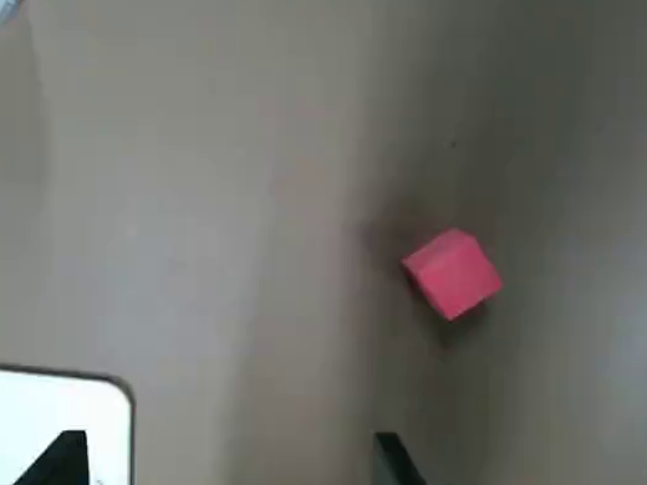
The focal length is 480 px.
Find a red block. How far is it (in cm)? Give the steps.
Location: (451, 269)
Edge pixels: (424, 293), (483, 253)
Size in the image = √((483 − 424)² + (293 − 253)²) = 71 px
Real size ≈ 6.5 cm
Depth = focal length × real size / size in the image = 480 × 6.5 / 71 = 43.9 cm
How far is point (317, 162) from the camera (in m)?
0.504
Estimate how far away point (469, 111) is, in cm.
48.4
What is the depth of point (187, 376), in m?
0.568
